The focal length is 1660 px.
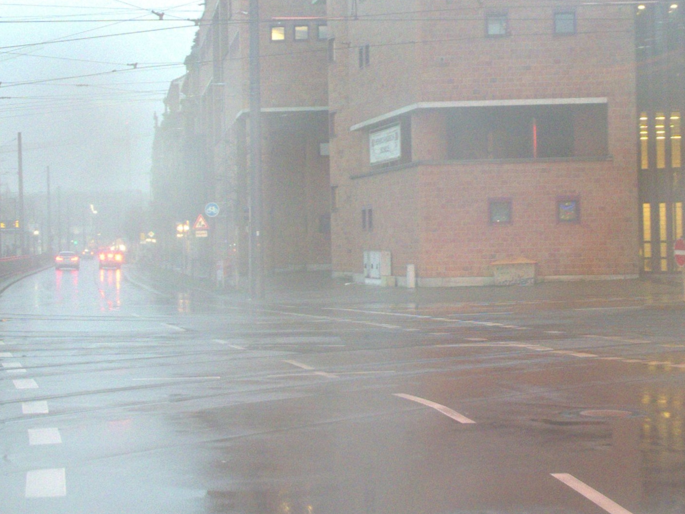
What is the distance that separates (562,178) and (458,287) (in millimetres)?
5343

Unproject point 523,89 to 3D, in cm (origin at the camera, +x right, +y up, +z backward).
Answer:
(641, 591, -5863)

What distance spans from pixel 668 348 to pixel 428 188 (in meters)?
37.4

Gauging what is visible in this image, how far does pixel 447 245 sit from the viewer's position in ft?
194

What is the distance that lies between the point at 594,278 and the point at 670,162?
4851mm

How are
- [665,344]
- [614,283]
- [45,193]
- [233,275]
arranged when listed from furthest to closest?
[233,275] → [614,283] → [45,193] → [665,344]

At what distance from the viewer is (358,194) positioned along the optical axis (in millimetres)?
74086

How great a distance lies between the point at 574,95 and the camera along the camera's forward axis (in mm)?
58441

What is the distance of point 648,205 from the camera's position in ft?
191

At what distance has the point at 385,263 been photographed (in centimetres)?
6544

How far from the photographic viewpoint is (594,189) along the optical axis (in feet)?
192

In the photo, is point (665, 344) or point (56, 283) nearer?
point (665, 344)

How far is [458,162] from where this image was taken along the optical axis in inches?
2321

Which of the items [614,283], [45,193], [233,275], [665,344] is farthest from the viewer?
[233,275]

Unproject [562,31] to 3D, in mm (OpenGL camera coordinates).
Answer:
(7794, 7908, -58436)

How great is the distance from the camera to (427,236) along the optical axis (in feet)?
196

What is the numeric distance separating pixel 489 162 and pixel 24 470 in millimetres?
48319

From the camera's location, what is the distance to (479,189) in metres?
58.9

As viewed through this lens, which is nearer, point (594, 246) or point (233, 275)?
point (594, 246)

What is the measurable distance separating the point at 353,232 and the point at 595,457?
19.9 m

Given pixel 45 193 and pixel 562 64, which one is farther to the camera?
pixel 562 64

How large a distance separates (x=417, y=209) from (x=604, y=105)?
307 inches

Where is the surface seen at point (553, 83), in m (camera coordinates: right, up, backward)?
(7.47, 6.08, -58.48)
